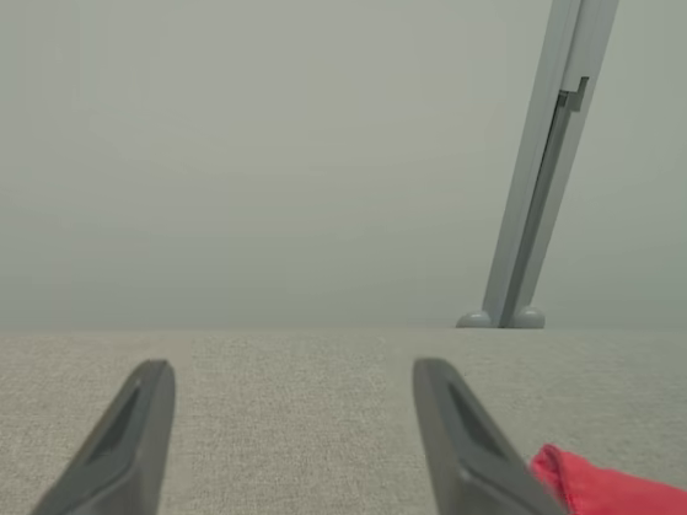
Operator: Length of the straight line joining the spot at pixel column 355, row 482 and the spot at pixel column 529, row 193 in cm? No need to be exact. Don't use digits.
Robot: Fifty-one centimetres.
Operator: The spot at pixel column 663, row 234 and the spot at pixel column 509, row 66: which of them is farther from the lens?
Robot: The spot at pixel column 663, row 234.
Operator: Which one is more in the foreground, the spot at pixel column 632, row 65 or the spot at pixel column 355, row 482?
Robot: The spot at pixel column 355, row 482.
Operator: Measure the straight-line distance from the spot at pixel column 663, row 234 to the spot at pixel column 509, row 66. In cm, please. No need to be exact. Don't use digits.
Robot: Twenty-nine centimetres.
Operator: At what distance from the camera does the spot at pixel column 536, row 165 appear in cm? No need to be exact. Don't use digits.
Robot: Sixty-eight centimetres.
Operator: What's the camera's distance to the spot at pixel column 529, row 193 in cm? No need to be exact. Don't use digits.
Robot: Sixty-nine centimetres.
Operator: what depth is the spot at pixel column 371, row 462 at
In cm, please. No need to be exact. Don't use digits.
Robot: Twenty-six centimetres.
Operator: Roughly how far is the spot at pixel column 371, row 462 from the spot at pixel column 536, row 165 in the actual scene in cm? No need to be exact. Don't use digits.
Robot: Fifty centimetres.
